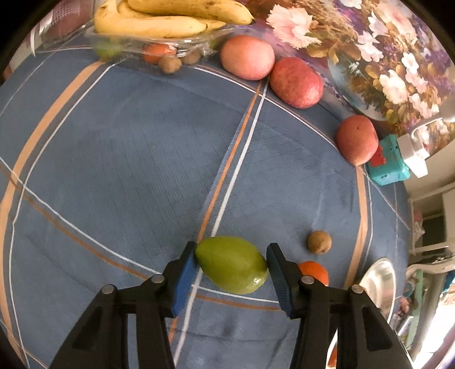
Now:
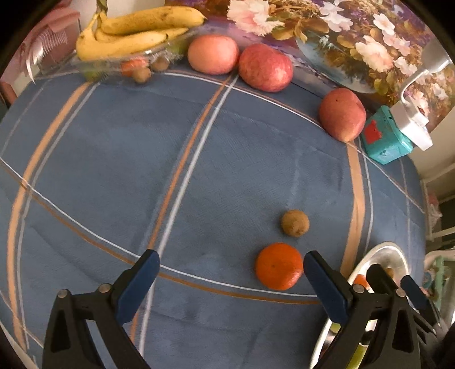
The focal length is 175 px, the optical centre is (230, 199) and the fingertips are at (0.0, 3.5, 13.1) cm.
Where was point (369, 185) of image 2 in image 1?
[371, 206]
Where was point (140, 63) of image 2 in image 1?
[171, 51]
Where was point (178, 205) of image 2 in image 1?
[219, 223]
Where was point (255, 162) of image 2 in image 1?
[289, 183]
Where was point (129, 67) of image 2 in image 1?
[158, 53]
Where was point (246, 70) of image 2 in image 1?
[281, 82]
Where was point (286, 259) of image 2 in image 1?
[317, 276]
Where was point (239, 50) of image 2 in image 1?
[275, 60]
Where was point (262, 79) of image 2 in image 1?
[296, 95]
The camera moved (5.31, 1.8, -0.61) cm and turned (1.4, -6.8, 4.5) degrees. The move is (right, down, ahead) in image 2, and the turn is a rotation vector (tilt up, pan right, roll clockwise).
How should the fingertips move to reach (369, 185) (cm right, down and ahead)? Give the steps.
Match in image 1: (371, 206)
Lens distortion: too large to triangulate
Estimated depth ≈ 19.7 cm
Right of the camera ≈ 20.5 cm
Down from the camera ≈ -2.1 cm
From the fingertips = (right, down, depth) - fingertips = (20.5, -2.1, 19.7) - (0.0, 3.5, 13.1) = (20.5, -5.6, 6.6) cm
Between the fingers? no
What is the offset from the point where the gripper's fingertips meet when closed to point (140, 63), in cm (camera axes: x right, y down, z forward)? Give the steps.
Match in image 1: (171, 51)
Lens distortion: too large to triangulate
Estimated depth ≈ 14.6 cm
Right of the camera ≈ -11.2 cm
Down from the camera ≈ -16.9 cm
From the fingertips = (right, down, depth) - fingertips = (-11.2, -16.9, 14.6) - (0.0, 3.5, 13.1) = (-11.2, -20.4, 1.5) cm
Between the fingers? no
